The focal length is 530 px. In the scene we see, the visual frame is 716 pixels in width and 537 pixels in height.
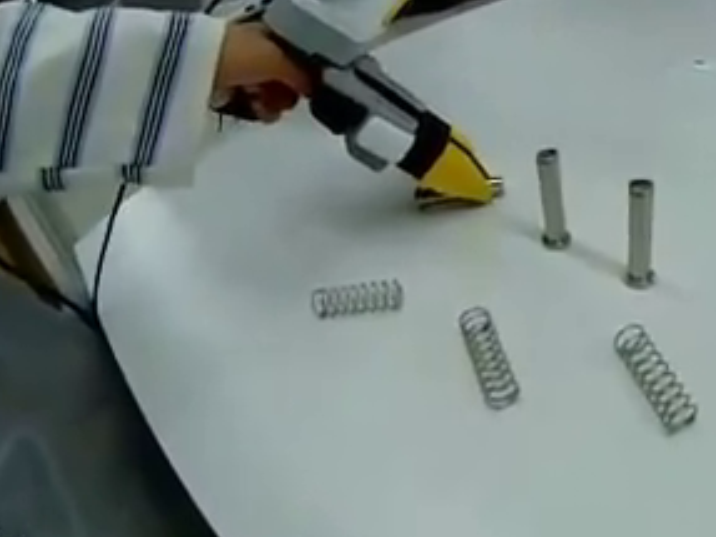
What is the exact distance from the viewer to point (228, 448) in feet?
0.844

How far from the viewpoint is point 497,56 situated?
60.2 cm

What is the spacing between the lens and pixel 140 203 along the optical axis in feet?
1.989

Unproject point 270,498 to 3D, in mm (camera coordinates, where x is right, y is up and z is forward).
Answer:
(-46, -100, 225)

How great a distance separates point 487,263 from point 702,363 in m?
0.134

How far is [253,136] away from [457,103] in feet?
0.849

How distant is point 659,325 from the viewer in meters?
0.217

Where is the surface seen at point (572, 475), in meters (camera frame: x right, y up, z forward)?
(0.079, -0.080, 0.178)

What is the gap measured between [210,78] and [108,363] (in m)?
0.227

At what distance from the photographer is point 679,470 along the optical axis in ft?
0.526

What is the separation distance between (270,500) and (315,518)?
27 mm

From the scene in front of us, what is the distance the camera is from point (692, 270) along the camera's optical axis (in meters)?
0.235

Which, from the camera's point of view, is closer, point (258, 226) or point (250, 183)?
point (258, 226)

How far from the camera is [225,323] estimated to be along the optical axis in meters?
0.341

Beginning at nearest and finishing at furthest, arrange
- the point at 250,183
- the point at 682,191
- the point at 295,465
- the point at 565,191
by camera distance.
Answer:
the point at 295,465
the point at 682,191
the point at 565,191
the point at 250,183

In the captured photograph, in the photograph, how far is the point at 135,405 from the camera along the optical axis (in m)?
0.332

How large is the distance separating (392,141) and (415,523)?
0.668ft

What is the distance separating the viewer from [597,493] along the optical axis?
0.552 feet

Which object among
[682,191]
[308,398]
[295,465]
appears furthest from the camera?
[682,191]

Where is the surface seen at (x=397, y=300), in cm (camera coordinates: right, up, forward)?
(2.2, -1.8, 29.1)

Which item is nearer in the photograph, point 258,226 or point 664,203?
point 664,203

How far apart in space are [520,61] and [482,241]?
0.359m

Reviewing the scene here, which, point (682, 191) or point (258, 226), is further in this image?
point (258, 226)
